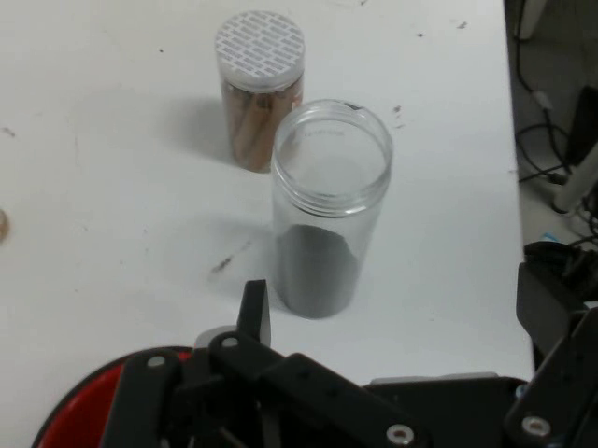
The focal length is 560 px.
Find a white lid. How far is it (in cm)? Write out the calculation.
Location: (260, 49)
Opposite edges: (216, 51), (304, 51)
Size in the image = 304 - 216 = 88 px
Actual size ≈ 6.1 cm
Distance from the camera = focal length · actual size / size in the image = 560 · 6.1 / 88 = 38.8 cm
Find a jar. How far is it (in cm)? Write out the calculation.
Location: (333, 147)
Opposite edges: (273, 209), (379, 209)
Size in the image = 379 - 273 = 106 px
Actual size ≈ 6.0 cm
Distance from the camera = focal length · actual size / size in the image = 560 · 6.0 / 106 = 31.7 cm
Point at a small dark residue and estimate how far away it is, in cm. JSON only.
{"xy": [219, 268], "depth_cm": 44.6}
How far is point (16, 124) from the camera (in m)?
0.50
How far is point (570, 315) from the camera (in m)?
0.15
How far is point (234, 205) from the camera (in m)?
0.47
